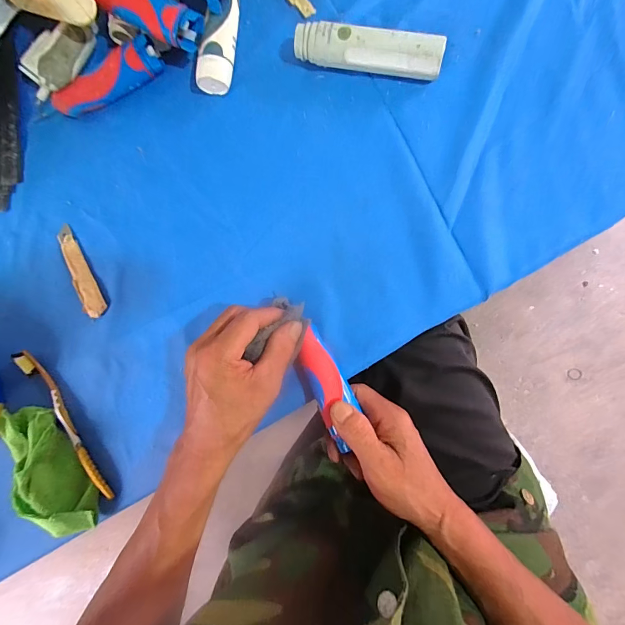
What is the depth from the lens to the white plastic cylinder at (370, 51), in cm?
34.3
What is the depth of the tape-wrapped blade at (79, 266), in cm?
39.1
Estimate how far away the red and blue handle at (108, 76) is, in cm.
38.5
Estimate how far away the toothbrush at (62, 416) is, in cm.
37.9
